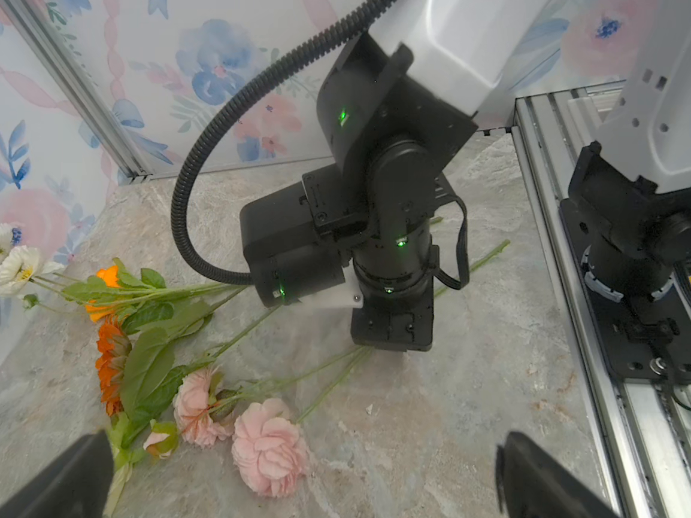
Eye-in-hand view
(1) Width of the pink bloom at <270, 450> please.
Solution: Approximately 6.0 centimeters.
